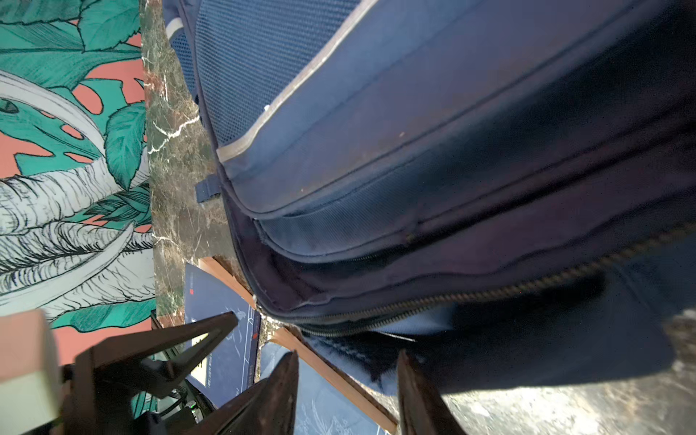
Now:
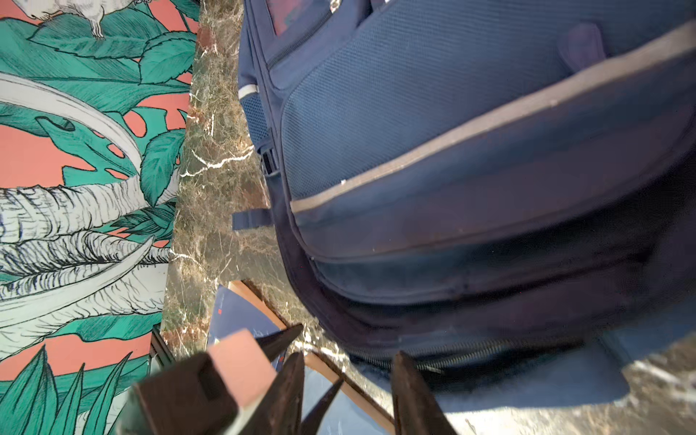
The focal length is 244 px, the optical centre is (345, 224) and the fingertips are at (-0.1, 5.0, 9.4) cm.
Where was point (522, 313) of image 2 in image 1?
[487, 246]
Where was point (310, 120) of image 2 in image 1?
[225, 34]
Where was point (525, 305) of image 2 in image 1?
[495, 234]
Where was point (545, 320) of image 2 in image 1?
[523, 252]
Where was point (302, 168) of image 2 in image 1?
[224, 103]
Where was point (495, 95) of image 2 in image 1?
out of view
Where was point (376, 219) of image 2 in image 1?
[309, 147]
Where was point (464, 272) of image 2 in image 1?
[420, 203]
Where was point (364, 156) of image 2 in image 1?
[286, 64]
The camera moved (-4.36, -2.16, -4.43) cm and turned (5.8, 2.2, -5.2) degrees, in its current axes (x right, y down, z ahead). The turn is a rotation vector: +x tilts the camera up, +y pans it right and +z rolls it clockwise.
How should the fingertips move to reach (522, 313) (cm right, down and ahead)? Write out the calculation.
Same point in image 1: (487, 246)
Lens distortion: small
With the camera's turn undone = (487, 246) rotated by (-5.8, -2.2, 5.2) degrees = (473, 283)
Parallax in x = 473 - 522 = -49 px
Pixels from centre = 473 - 345 = 128 px
Depth = (focal length × move right - pixels from centre × move ahead) / parallax = (244 × (-4.36) - 128 × (-4.43)) / (-49) = (-1063.84 - (-567.04)) / (-49) = -496.8 / (-49) = 10.1 cm
Right of the camera ≈ 7.4 cm
Down from the camera ≈ 3.4 cm
From the fingertips = (right, down, depth) - fingertips = (7.4, 3.4, 10.1) - (-0.1, 5.0, 9.4) = (7.5, -1.6, 0.7) cm
Between the fingers? no
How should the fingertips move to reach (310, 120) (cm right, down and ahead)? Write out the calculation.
Same point in image 1: (225, 34)
Lens distortion: small
With the camera's turn undone = (225, 34) rotated by (-5.8, -2.2, 5.2) degrees = (238, 58)
Parallax in x = 238 - 310 = -72 px
Pixels from centre = 238 - 345 = -107 px
Depth = (focal length × move right - pixels from centre × move ahead) / parallax = (244 × (-4.36) - (-107) × (-4.43)) / (-72) = (-1063.84 - 474.01) / (-72) = -1537.85 / (-72) = 21.4 cm
Right of the camera ≈ -3.0 cm
Down from the camera ≈ -8.6 cm
From the fingertips = (right, down, depth) - fingertips = (-3.0, -8.6, 21.4) - (-0.1, 5.0, 9.4) = (-2.9, -13.6, 12.0) cm
Between the fingers? no
